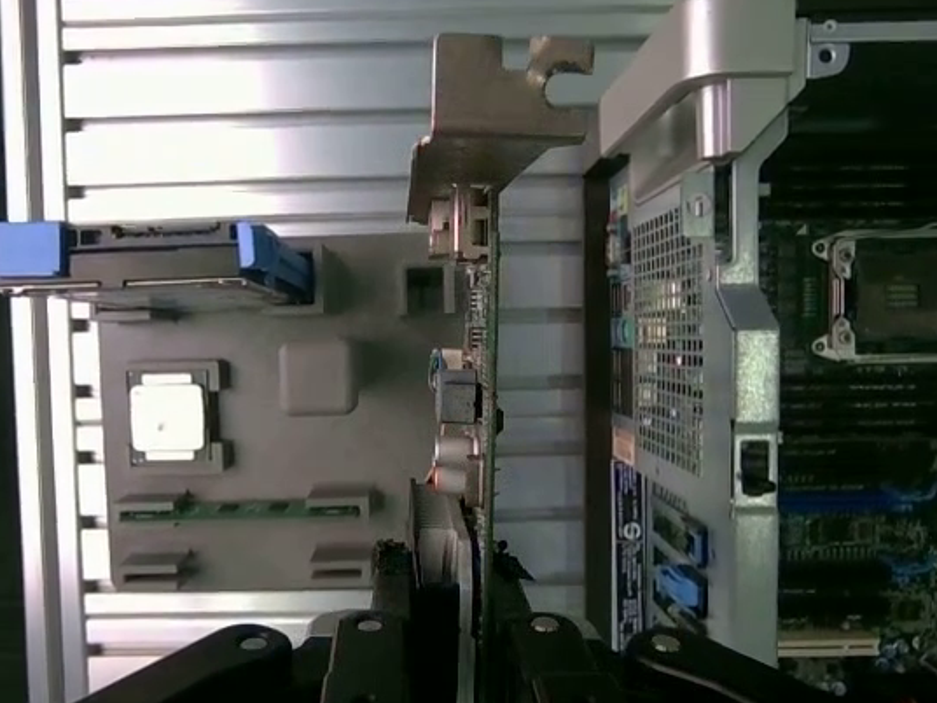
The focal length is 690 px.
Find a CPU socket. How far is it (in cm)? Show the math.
Position in the image: (901, 285)
Edges: (892, 231), (892, 362)
Apparent span = 362 − 231 = 131 px
Physical span ≈ 7.4 cm
Distance from the camera = focal length × physical span ÷ apparent span = 690 × 7.4 ÷ 131 = 39.0 cm
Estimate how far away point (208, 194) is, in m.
0.411
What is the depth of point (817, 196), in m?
0.385
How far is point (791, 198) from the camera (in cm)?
38.5
